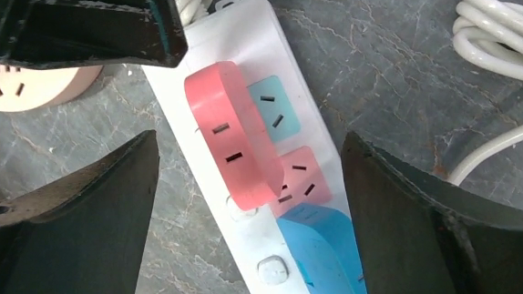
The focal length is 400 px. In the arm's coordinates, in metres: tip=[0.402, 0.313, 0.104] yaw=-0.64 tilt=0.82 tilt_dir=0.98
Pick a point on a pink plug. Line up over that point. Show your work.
Pink plug: pixel (225, 110)
Going straight down, the gripper lands at: (251, 132)
Error right in the image ≈ -0.010 m
Error up in the image ≈ 0.009 m
Image right, in the arm's axes = (cos(yaw), sin(yaw)) = (cos(-0.64), sin(-0.64)) = (0.802, -0.597)
Image up, in the arm's axes = (-sin(yaw), cos(yaw)) = (0.597, 0.802)
Move = error right × image right + error up × image up = -0.010 × (0.802, -0.597) + 0.009 × (0.597, 0.802) = (-0.003, 0.013) m
Target = tip + move = (0.402, 0.313) + (-0.003, 0.013) = (0.399, 0.326) m
Length of the move = √((-0.003)² + 0.013²) = 0.013 m
Lined up already (within 0.02 m)? 0.013 < 0.02, so yes
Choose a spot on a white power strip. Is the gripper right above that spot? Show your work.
White power strip: pixel (238, 36)
Going straight down, the gripper lands at: (251, 132)
Error right in the image ≈ -0.011 m
Error up in the image ≈ 0.043 m
Image right, in the arm's axes = (cos(yaw), sin(yaw)) = (cos(-0.64), sin(-0.64)) = (0.802, -0.597)
Image up, in the arm's axes = (-sin(yaw), cos(yaw)) = (0.597, 0.802)
Move = error right × image right + error up × image up = -0.011 × (0.802, -0.597) + 0.043 × (0.597, 0.802) = (0.017, 0.041) m
Target = tip + move = (0.402, 0.313) + (0.017, 0.041) = (0.419, 0.354) m
Length of the move = √(0.017² + 0.041²) = 0.044 m
Lined up (within 0.02 m)? 0.044 ≥ 0.02, so no
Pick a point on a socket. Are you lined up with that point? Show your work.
Socket: pixel (5, 87)
Going straight down, the gripper lands at: (251, 132)
Error right in the image ≈ -0.148 m
Error up in the image ≈ 0.015 m
Image right, in the arm's axes = (cos(yaw), sin(yaw)) = (cos(-0.64), sin(-0.64)) = (0.802, -0.597)
Image up, in the arm's axes = (-sin(yaw), cos(yaw)) = (0.597, 0.802)
Move = error right × image right + error up × image up = -0.148 × (0.802, -0.597) + 0.015 × (0.597, 0.802) = (-0.110, 0.100) m
Target = tip + move = (0.402, 0.313) + (-0.110, 0.100) = (0.292, 0.413) m
Length of the move = √((-0.110)² + 0.100²) = 0.149 m
Lined up (within 0.02 m)? 0.149 ≥ 0.02, so no
